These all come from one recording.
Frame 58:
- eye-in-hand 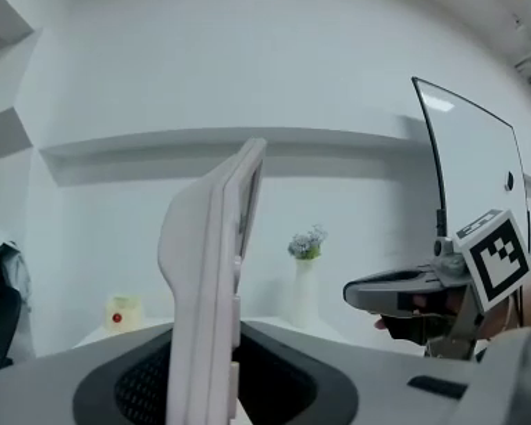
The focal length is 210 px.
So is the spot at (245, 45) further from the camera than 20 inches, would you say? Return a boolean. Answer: true
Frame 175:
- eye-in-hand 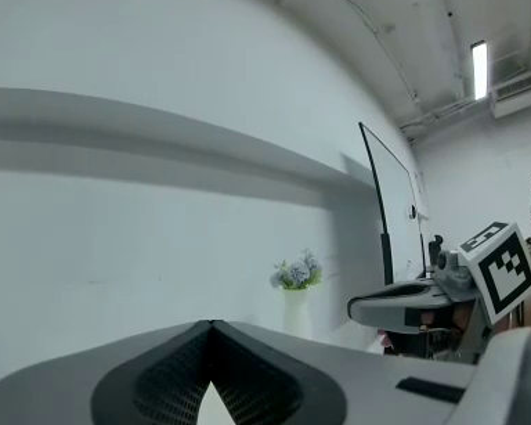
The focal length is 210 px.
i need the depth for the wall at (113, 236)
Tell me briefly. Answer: The wall at (113, 236) is at a depth of 18 inches.
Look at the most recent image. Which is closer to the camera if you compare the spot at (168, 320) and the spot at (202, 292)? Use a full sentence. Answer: Of the spot at (202, 292) and the spot at (168, 320), the one nearer the lens is the spot at (168, 320).
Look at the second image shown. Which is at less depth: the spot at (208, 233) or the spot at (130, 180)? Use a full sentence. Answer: Of the spot at (208, 233) and the spot at (130, 180), the shallower in depth is the spot at (130, 180).
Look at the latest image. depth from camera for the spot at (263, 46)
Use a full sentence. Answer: The distance from the camera to the spot at (263, 46) is 37 inches.
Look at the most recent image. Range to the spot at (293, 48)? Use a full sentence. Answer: Measured from the camera, the spot at (293, 48) is 48 inches away.
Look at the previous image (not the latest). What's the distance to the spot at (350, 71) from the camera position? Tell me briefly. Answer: The depth at the spot at (350, 71) is 36 inches.
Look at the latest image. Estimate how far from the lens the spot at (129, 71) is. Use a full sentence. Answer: From the lens, the spot at (129, 71) is about 17 inches away.
